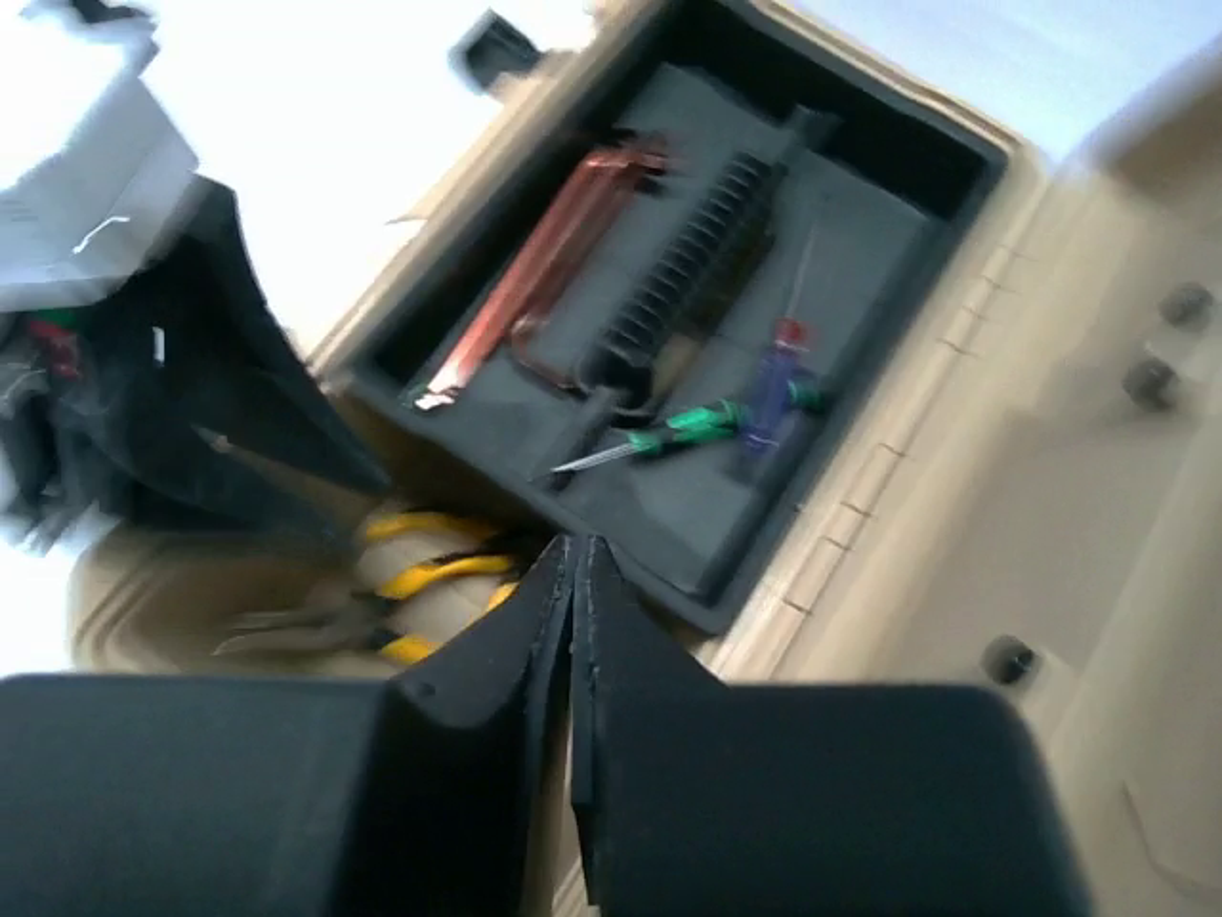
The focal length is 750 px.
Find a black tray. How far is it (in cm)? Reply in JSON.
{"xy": [715, 75], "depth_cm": 41.9}
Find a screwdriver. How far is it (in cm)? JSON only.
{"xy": [715, 421], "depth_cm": 35.1}
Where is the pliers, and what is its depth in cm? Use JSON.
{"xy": [358, 621], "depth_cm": 38.8}
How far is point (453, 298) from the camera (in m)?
0.351
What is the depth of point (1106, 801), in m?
0.159
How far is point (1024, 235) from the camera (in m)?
0.348
